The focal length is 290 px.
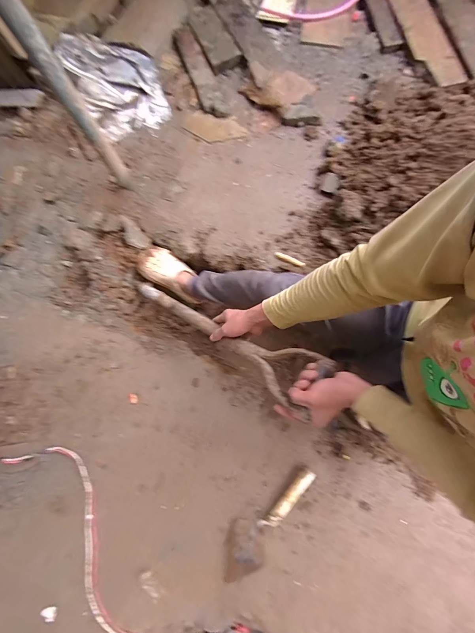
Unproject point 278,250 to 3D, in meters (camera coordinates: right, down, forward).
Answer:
(0.131, -0.212, 0.945)

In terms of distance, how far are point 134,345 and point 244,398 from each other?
376 millimetres

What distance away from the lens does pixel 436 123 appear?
2.849 feet

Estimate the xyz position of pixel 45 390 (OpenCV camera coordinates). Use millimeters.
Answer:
(-567, 218, 865)

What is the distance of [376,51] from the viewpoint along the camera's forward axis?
119.2 cm

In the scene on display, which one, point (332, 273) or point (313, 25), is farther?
point (313, 25)

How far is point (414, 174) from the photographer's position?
30.87 inches

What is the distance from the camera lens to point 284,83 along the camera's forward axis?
1073 mm

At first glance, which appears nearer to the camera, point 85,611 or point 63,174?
point 85,611

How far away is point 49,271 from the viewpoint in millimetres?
981

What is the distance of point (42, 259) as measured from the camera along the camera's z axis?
98.4cm

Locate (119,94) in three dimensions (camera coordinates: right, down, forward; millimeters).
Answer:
(-427, -806, 1065)

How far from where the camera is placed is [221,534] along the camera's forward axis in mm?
738

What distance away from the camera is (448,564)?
2.292 feet

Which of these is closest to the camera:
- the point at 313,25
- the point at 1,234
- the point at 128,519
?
the point at 128,519

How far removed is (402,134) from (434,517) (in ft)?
3.541

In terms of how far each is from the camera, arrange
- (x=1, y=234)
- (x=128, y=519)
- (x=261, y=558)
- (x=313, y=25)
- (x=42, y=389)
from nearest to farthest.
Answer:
(x=261, y=558)
(x=128, y=519)
(x=42, y=389)
(x=1, y=234)
(x=313, y=25)

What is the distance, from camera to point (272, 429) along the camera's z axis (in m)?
0.817

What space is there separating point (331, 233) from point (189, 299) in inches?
20.07

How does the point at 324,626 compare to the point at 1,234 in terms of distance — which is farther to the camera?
the point at 1,234

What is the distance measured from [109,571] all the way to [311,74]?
1.739 m

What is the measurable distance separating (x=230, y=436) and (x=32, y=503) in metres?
0.552

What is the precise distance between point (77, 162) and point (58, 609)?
1.325 m
